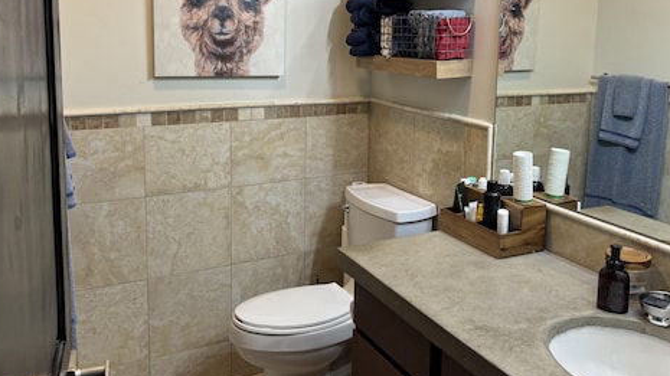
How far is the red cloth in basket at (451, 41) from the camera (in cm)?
222.7
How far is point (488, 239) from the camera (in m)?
1.896
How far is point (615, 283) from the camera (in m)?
1.516
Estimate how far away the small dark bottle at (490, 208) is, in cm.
193.9
